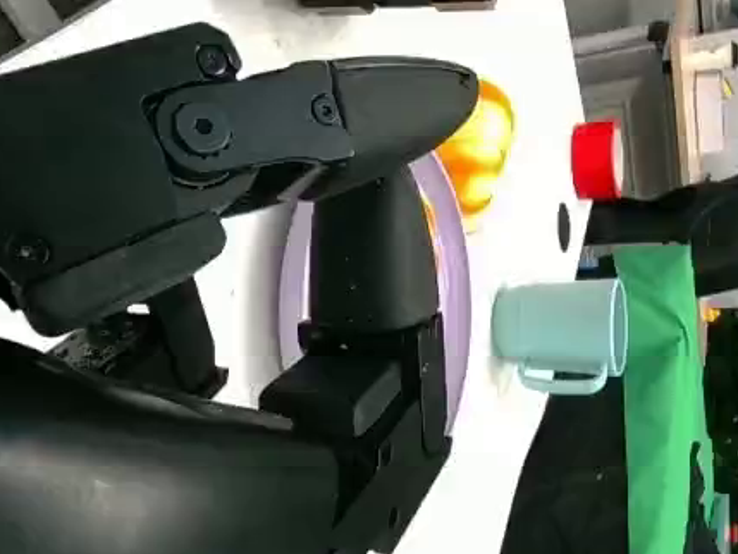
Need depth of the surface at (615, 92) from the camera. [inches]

70.9

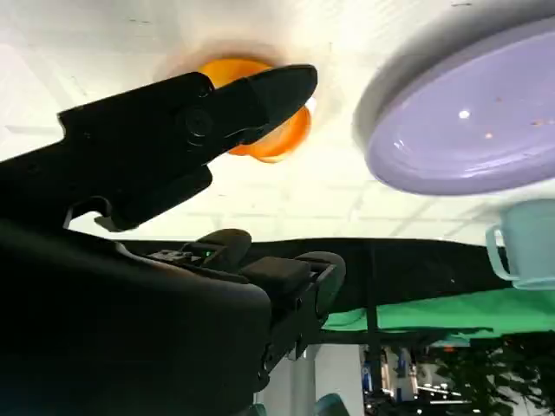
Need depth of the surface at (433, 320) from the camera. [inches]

32.8

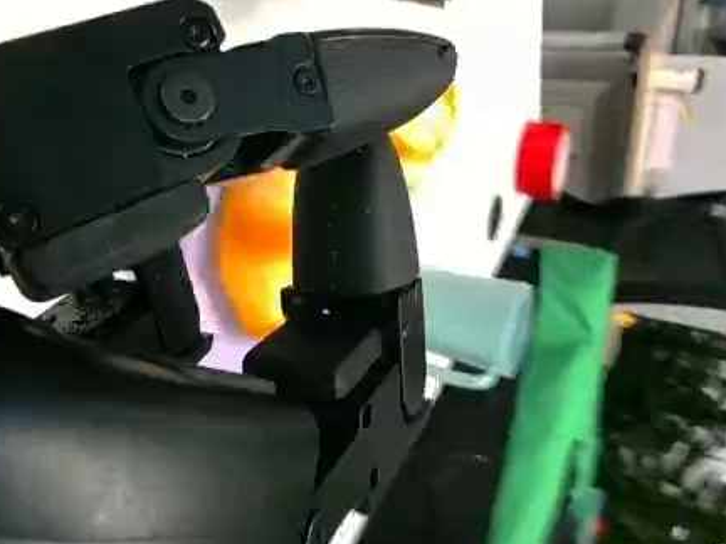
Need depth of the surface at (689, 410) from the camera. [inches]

150.5

